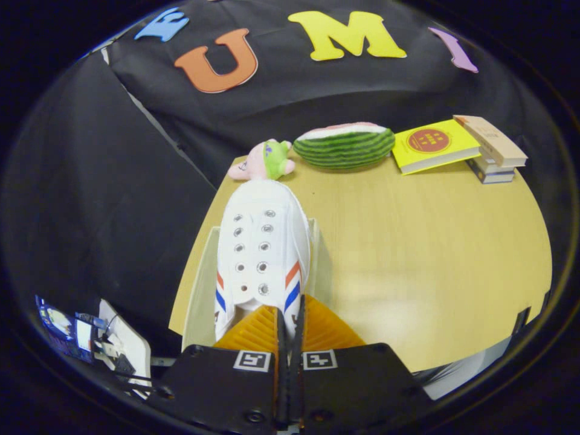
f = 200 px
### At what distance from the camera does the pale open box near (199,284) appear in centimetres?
about 27.0 centimeters

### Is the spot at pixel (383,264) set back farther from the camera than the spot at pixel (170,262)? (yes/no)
no

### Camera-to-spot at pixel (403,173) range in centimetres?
about 48.0 centimeters

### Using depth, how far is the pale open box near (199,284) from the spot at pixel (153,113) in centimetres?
about 93.7 centimeters

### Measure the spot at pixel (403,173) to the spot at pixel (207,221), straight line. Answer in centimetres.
about 63.2 centimeters

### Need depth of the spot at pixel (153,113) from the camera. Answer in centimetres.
about 62.0 centimeters

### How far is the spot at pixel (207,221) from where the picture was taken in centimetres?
about 60.1 centimeters

